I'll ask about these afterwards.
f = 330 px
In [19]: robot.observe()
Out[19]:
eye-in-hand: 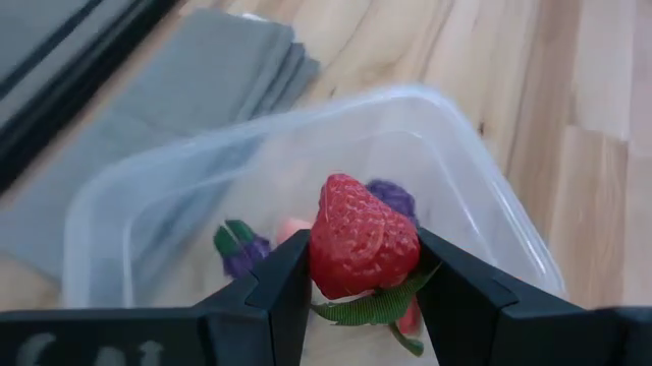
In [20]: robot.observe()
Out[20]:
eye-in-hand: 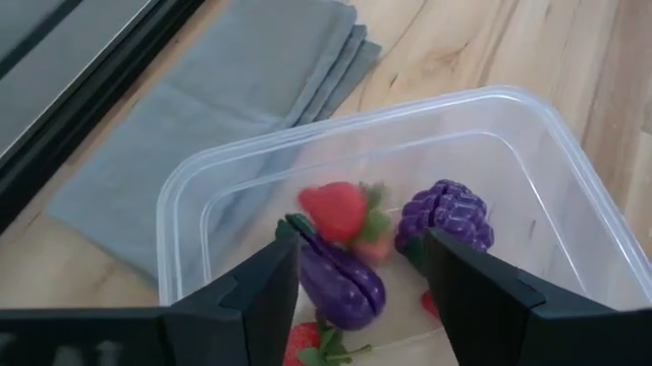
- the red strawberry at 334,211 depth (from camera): 180 mm
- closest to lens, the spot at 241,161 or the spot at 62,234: the spot at 241,161
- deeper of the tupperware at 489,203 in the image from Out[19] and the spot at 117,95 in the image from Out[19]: the spot at 117,95 in the image from Out[19]
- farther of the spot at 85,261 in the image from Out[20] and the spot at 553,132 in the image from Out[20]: the spot at 85,261 in the image from Out[20]
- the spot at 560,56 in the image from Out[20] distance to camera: 262 mm
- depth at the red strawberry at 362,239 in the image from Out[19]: 88 mm
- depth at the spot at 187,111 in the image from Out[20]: 233 mm
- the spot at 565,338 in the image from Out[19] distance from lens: 43 mm
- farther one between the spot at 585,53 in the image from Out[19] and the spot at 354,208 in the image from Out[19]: the spot at 585,53 in the image from Out[19]
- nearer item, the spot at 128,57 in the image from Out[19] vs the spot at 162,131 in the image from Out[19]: the spot at 162,131 in the image from Out[19]
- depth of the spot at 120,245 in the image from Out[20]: 188 mm
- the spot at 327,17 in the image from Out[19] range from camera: 306 mm
